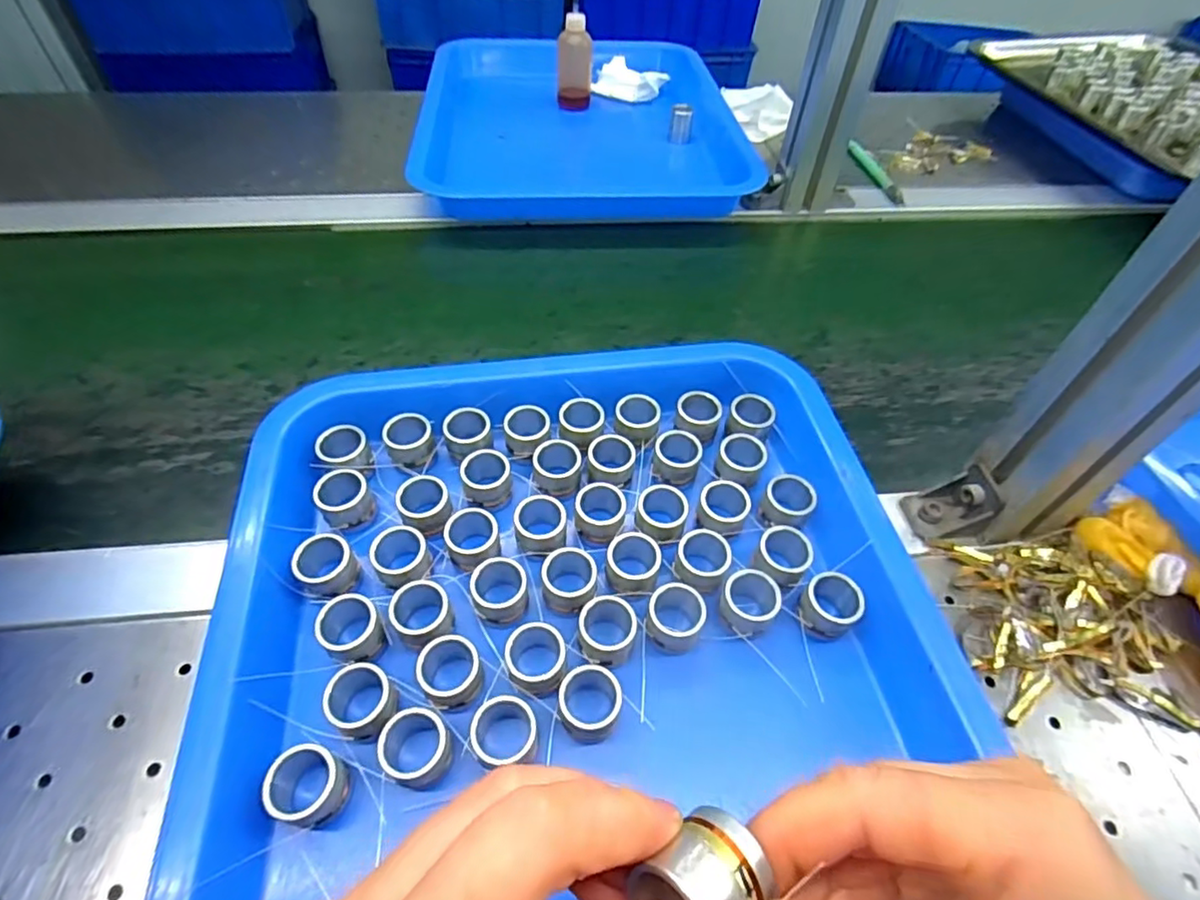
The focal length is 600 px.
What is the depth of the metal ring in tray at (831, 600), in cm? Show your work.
Endpoints: (798, 604), (865, 604)
Real size ≈ 3.1 cm
Apparent size = 865 − 798 = 67 px
Distance = focal length × real size / apparent size = 600 × 3.1 / 67 = 27.8 cm
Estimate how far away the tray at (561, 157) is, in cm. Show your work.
Endpoints: (404, 163), (765, 163)
Real size ≈ 36.9 cm
Apparent size = 765 − 404 = 361 px
Distance = focal length × real size / apparent size = 600 × 36.9 / 361 = 61.3 cm
